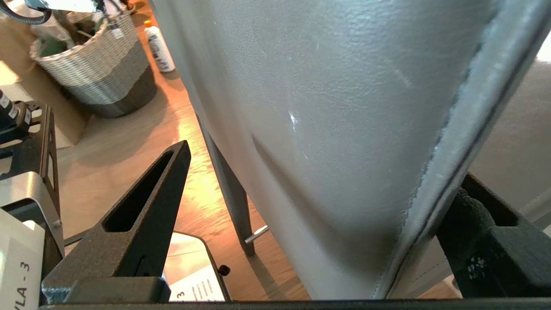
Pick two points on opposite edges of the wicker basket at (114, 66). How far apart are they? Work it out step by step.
Physical span ≈ 39.1 cm
Endpoints: (60, 83), (146, 56)
Apparent span = √((146 - 60)² + (83 - 56)²) = 90 px
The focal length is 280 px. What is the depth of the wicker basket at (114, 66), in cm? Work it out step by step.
Depth = focal length · physical span / apparent span = 280 · 39.1 / 90 = 121.6 cm
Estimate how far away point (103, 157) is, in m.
1.159
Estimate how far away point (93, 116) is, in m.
1.356
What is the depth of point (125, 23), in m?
1.203
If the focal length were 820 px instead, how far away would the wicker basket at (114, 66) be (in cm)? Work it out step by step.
Depth = focal length · physical span / apparent span = 820 · 39.1 / 90 = 356.2 cm
